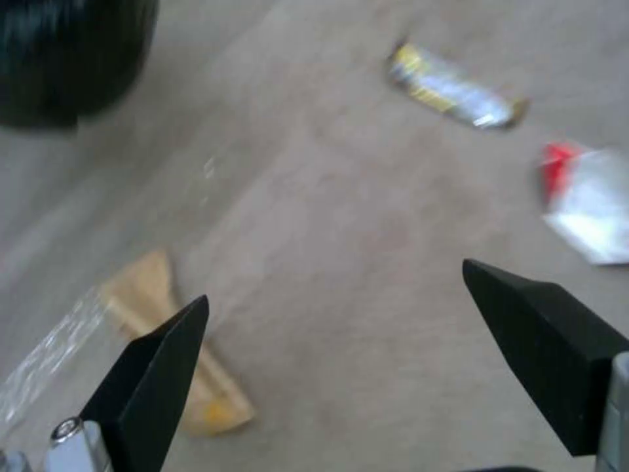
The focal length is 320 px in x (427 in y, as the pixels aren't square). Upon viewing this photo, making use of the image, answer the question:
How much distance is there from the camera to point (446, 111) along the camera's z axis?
0.48 metres

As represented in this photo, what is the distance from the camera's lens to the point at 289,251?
1.287 ft

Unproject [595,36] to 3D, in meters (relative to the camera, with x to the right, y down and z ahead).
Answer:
(0.474, -0.247, 0.538)

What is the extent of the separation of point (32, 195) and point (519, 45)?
0.77m

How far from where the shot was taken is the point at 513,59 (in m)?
0.52

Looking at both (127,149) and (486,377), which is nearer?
(486,377)

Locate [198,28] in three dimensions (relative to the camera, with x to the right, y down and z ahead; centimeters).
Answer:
(-21.3, -28.2, 59.4)

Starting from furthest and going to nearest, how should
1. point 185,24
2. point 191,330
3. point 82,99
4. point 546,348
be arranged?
point 185,24
point 82,99
point 191,330
point 546,348

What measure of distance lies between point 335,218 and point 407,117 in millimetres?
175

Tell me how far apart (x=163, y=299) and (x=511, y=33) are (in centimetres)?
62.7

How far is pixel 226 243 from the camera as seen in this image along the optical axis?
401 mm

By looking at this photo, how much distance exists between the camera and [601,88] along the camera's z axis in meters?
0.49

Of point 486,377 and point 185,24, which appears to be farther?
point 185,24

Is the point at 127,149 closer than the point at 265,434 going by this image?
No

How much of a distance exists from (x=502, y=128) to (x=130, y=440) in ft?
1.71

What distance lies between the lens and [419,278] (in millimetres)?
371

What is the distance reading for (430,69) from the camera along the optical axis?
50.9 cm

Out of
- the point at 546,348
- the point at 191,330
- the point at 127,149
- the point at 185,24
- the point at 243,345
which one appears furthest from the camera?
the point at 185,24

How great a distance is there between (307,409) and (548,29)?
2.022 feet

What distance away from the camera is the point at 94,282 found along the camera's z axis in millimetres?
383

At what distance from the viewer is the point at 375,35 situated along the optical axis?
0.57 m

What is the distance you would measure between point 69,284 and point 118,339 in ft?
0.30

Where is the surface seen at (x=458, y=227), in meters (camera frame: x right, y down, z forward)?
(0.179, -0.004, 0.398)
